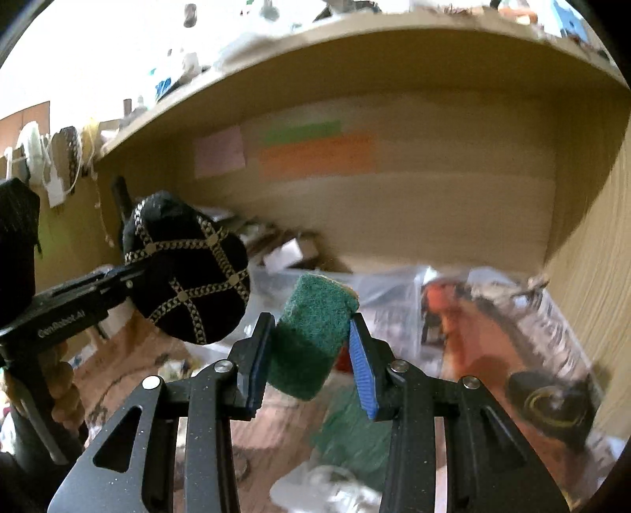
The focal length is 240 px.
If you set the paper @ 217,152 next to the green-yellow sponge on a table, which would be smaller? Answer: The green-yellow sponge
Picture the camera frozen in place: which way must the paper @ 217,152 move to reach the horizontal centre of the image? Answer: Right
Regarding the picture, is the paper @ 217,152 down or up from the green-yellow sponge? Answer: Up
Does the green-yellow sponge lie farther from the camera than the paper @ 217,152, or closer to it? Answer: Closer
